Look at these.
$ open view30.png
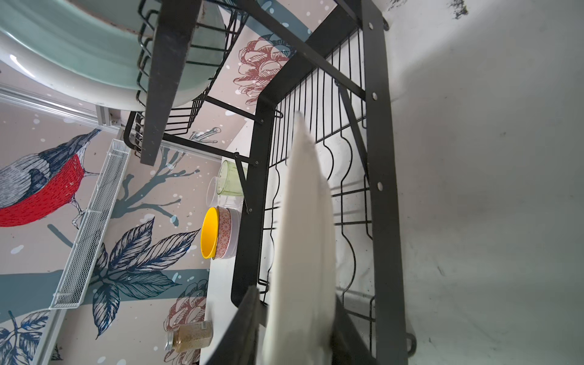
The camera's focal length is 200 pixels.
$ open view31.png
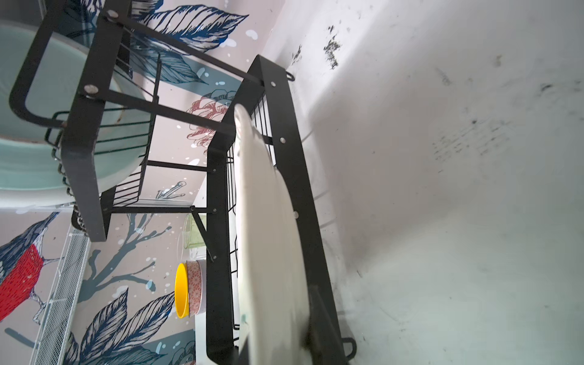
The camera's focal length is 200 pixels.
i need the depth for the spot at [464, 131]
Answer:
15.7 cm
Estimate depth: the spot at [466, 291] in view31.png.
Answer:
14.9 cm
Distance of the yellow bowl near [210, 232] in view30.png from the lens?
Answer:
49.6 cm
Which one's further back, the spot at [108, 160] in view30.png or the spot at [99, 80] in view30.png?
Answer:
The spot at [108, 160] in view30.png
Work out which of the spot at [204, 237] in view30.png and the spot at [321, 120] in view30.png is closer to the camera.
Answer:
The spot at [321, 120] in view30.png
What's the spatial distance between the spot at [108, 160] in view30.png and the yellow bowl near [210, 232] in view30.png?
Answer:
45.1 cm
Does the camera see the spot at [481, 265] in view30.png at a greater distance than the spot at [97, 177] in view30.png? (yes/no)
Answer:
No
